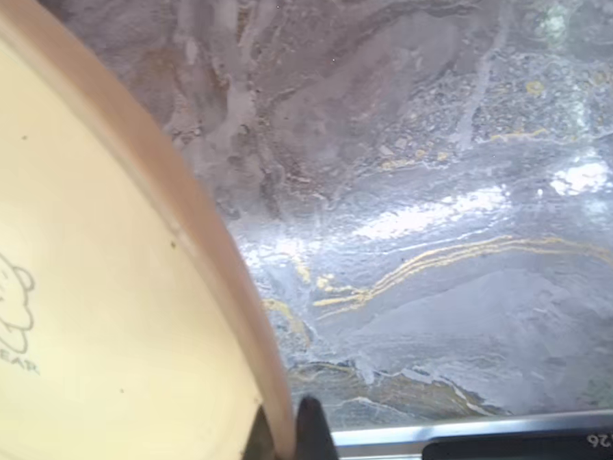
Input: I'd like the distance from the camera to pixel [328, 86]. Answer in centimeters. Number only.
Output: 19.4
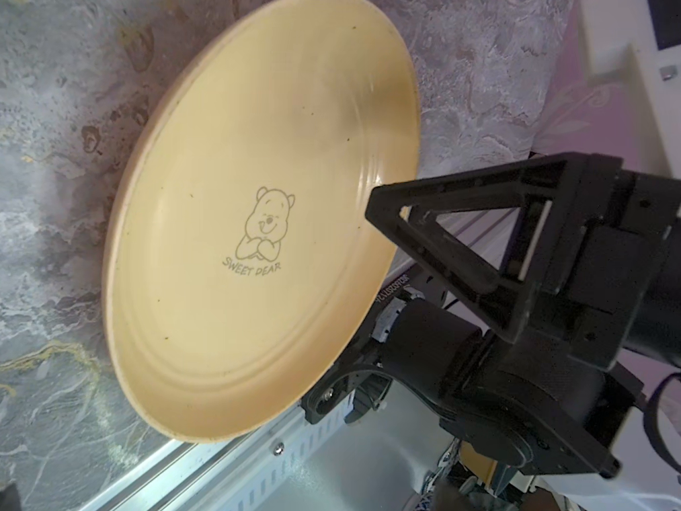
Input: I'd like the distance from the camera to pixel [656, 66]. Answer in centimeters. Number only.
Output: 21.0
